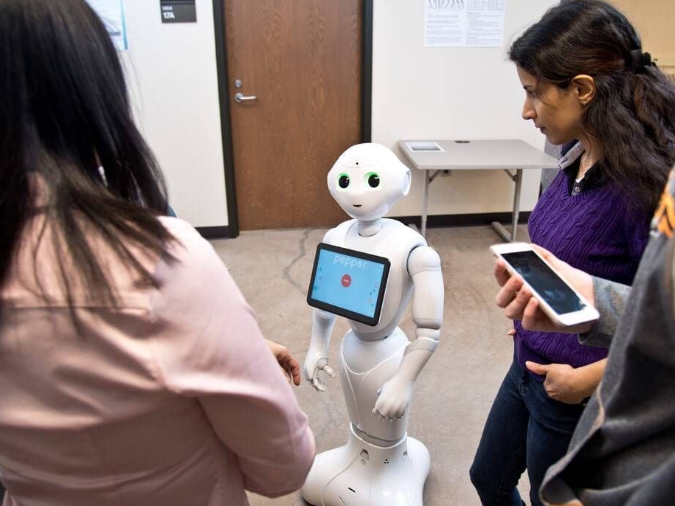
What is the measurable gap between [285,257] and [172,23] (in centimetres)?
168

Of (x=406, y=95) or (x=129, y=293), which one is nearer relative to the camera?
(x=129, y=293)

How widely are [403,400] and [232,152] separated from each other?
298 centimetres

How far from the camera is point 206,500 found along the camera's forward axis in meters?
0.72

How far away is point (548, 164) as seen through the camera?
352cm

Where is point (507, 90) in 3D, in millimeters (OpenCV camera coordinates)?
(1247, -1193, 4079)

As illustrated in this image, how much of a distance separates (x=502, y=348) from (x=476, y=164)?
4.21ft

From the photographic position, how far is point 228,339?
0.61m

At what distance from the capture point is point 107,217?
22.6 inches

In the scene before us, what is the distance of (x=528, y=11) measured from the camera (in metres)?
3.96

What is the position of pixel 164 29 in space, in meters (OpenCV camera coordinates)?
(-1.11, -1.45, 3.74)

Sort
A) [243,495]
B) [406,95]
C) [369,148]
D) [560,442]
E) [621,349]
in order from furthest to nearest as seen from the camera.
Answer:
[406,95], [369,148], [560,442], [243,495], [621,349]

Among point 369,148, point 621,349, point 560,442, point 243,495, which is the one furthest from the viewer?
point 369,148

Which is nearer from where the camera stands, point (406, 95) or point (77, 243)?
point (77, 243)

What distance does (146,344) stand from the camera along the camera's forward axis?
0.57 meters

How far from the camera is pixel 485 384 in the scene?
2461mm

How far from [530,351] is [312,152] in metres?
3.21

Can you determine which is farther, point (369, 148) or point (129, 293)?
point (369, 148)

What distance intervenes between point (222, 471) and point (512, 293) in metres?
0.51

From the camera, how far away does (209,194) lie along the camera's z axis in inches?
162

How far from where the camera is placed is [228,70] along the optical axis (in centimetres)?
393

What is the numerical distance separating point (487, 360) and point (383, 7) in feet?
8.28

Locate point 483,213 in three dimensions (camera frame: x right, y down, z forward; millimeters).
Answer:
(1165, -313, 4415)
